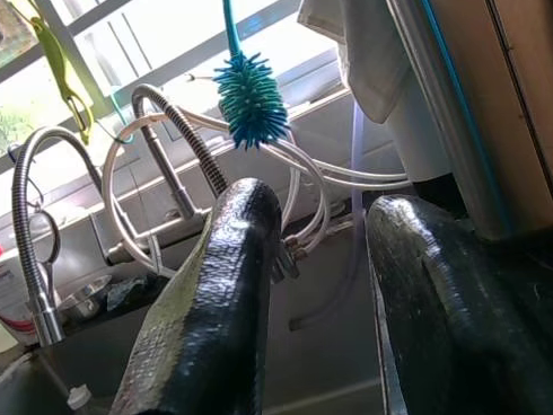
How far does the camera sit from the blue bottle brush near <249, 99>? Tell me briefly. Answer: Somewhere near 400 millimeters.
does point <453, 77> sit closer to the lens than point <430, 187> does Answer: yes
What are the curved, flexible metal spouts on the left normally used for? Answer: Dispensing water
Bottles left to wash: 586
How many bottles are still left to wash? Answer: 586 bottles
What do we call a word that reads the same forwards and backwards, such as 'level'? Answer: It is called a palindrome.
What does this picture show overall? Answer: Two dark gripper fingers reach toward a sink area by a bright window, with flexible metal taps, pale hoses and a hanging bristled tool.
